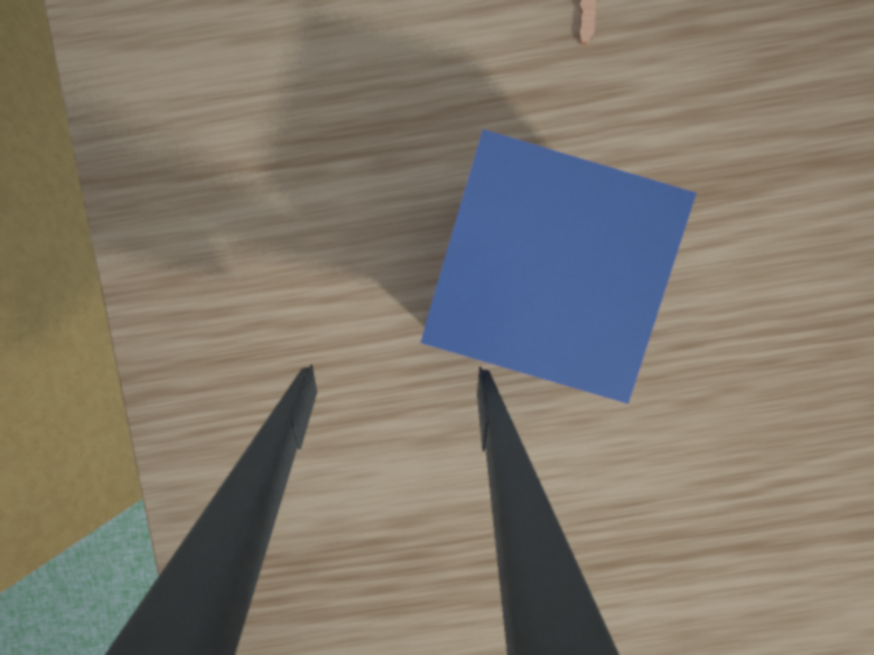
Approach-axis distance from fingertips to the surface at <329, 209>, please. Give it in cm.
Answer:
The surface at <329, 209> is 6.2cm ahead.
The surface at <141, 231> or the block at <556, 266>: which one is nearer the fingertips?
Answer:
I'd say the block at <556, 266>.
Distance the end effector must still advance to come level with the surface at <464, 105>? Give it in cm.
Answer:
8.1cm in the pointing direction.
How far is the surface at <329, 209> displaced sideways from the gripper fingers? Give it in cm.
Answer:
Close to 2.7cm left.
